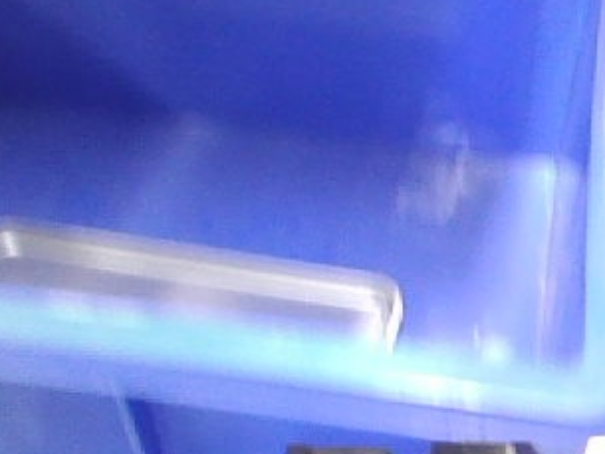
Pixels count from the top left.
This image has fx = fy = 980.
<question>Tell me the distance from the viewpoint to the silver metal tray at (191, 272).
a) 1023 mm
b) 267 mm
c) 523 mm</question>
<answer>c</answer>
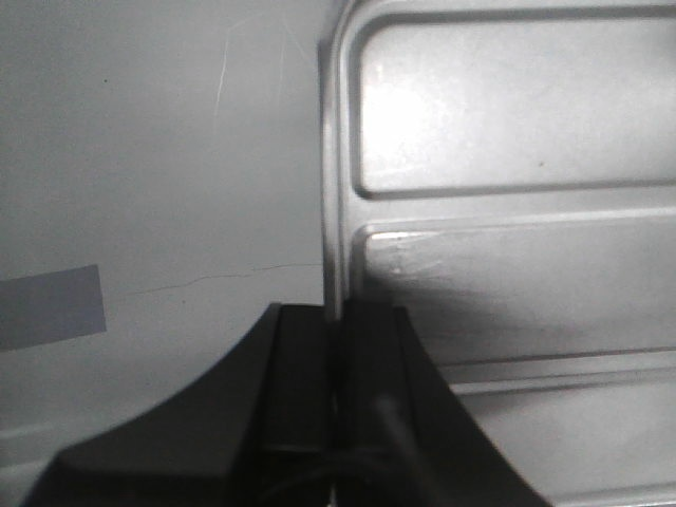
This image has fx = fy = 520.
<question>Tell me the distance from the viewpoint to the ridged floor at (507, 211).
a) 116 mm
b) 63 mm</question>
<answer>a</answer>
